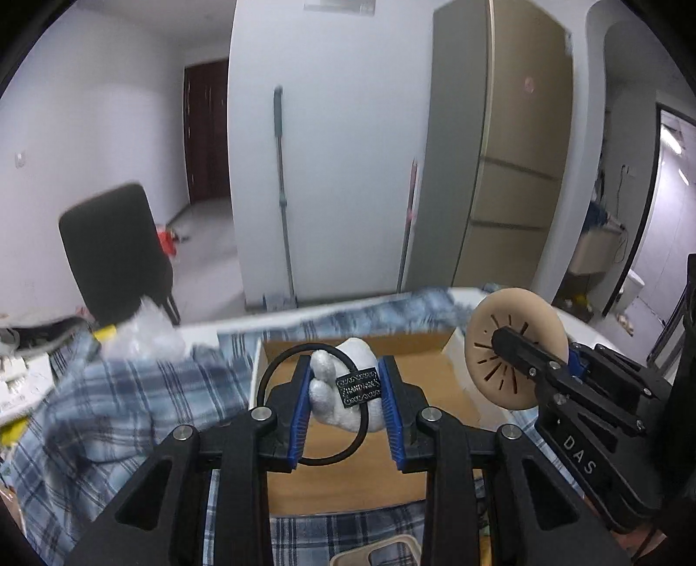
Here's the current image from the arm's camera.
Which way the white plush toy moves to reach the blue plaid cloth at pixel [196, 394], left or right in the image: left.
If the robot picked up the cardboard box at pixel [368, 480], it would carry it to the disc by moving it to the right in the frame.
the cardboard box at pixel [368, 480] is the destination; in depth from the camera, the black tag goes farther
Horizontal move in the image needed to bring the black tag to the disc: right.
